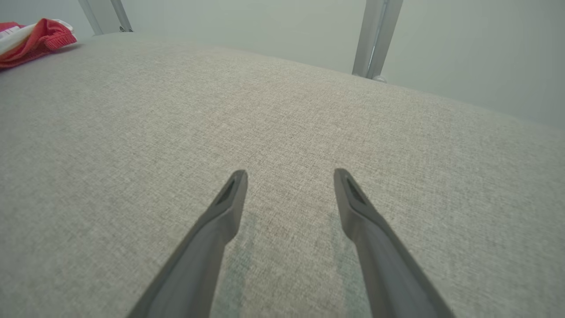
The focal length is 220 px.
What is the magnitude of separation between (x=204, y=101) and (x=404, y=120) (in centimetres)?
19.0

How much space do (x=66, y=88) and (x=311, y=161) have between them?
301 millimetres

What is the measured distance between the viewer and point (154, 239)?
12.2 cm

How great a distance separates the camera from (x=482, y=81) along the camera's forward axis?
1.350 feet

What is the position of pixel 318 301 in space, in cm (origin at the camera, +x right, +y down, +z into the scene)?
(1.7, 6.6, 9.9)

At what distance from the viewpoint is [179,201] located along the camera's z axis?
0.14 meters

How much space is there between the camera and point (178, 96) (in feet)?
0.74

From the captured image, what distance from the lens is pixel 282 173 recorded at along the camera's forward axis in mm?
150

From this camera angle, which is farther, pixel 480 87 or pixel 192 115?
pixel 480 87

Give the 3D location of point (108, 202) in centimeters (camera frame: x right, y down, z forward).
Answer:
(-11.2, 2.9, 13.7)

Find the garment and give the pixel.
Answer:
(33, 41)

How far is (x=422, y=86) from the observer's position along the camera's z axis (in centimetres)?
48.1

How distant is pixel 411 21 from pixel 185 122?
0.48m

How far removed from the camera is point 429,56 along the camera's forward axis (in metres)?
0.44

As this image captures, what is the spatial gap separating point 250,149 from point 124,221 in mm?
93

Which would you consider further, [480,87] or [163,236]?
[480,87]

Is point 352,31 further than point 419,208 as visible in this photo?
Yes

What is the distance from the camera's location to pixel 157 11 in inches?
28.57
